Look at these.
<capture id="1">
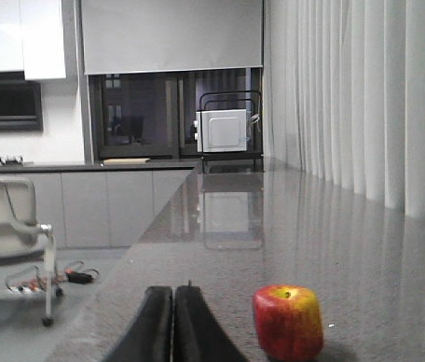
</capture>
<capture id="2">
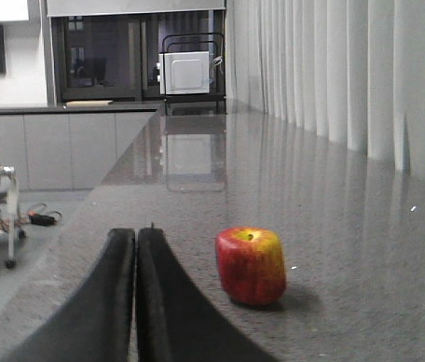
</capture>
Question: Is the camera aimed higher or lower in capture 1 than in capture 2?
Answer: Higher

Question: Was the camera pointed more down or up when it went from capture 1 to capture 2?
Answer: Down

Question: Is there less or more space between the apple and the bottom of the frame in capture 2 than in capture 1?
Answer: More

